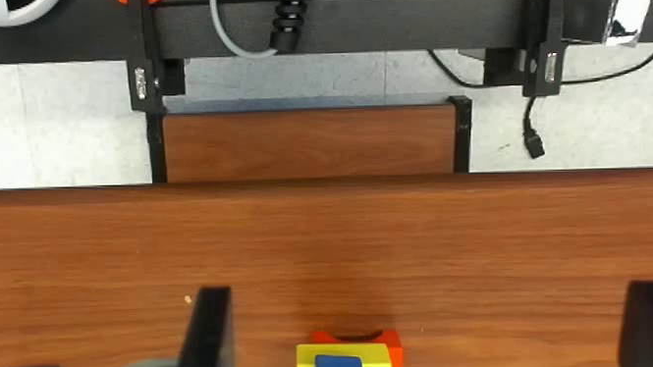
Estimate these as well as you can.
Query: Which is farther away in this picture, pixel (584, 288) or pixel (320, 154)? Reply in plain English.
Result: Of pixel (584, 288) and pixel (320, 154), the more distant from the viewpoint is pixel (320, 154).
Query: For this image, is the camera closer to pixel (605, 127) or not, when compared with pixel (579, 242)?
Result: no
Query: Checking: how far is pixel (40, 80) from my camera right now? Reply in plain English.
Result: From where the picture was taken, pixel (40, 80) is about 124.3 centimetres away.
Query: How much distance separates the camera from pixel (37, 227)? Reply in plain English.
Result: Pixel (37, 227) is at a depth of 49.2 centimetres.
